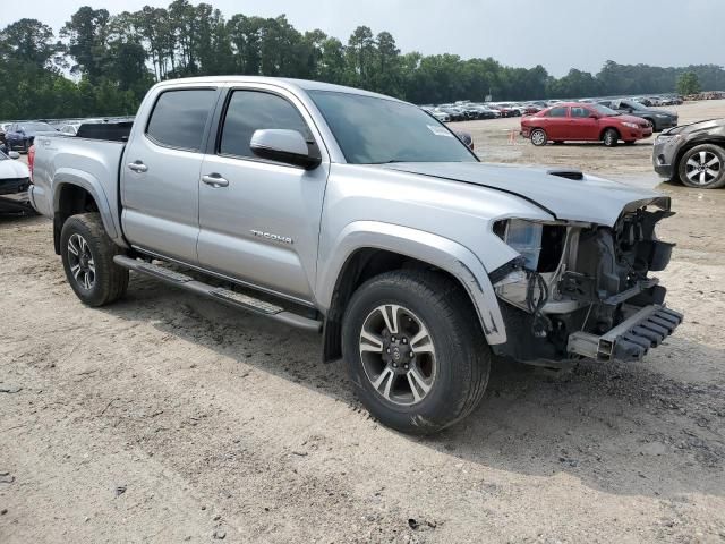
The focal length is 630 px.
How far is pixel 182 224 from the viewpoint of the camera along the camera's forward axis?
14.6ft

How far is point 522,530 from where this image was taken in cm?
262

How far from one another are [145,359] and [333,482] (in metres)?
2.00

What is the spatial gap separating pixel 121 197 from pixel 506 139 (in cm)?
2635

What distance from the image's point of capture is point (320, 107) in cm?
386

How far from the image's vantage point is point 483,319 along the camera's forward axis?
292 cm

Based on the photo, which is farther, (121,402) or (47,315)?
(47,315)

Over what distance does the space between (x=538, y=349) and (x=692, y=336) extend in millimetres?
2386

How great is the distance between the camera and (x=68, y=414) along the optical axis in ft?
11.9

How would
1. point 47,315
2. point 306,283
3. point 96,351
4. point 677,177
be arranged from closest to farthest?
1. point 306,283
2. point 96,351
3. point 47,315
4. point 677,177

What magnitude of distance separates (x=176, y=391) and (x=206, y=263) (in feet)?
3.02

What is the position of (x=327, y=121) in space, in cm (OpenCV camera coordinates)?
(-21, -90, 378)

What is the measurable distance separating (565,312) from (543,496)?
2.81 ft

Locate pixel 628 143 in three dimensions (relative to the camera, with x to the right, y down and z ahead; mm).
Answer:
(9772, -4730, 23094)

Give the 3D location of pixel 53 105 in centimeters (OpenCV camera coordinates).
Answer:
(-3743, -2012, 7612)

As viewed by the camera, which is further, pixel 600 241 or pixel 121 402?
pixel 121 402

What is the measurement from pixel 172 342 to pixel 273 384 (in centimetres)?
113

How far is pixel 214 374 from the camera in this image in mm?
4148

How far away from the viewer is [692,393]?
12.6 feet

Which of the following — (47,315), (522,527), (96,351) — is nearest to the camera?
(522,527)

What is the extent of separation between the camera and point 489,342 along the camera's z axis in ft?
9.71

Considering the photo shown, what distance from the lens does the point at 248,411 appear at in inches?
143
